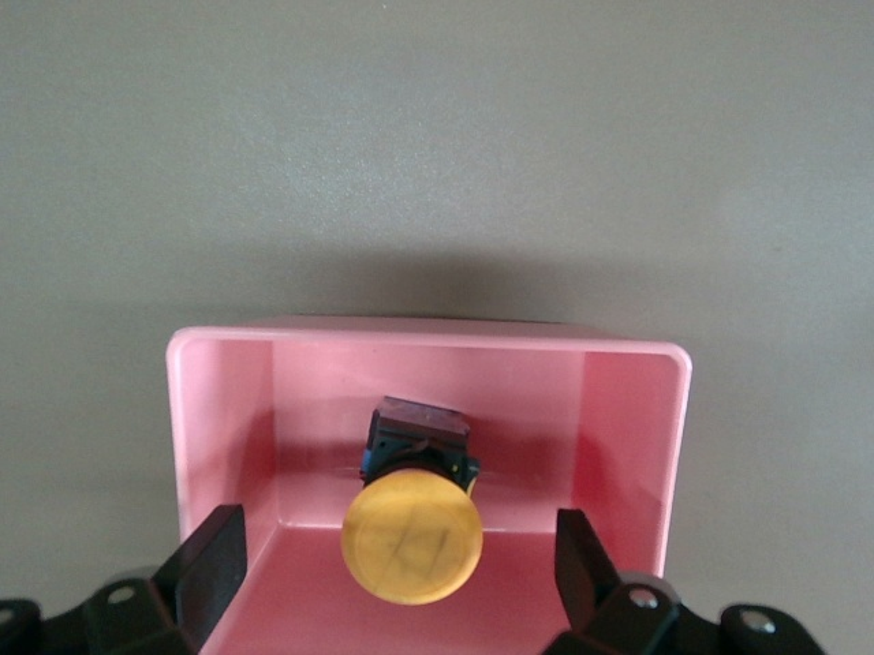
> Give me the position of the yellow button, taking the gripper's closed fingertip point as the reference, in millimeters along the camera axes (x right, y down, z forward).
(3, -6, -22)
